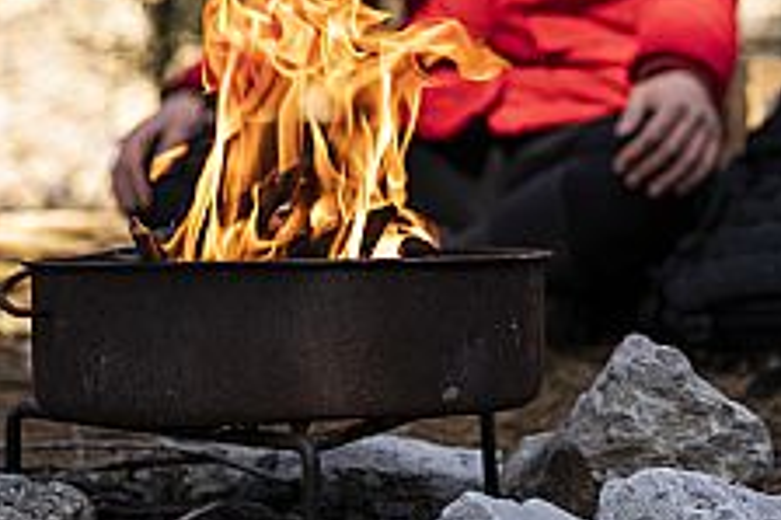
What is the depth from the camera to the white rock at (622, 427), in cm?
359.4
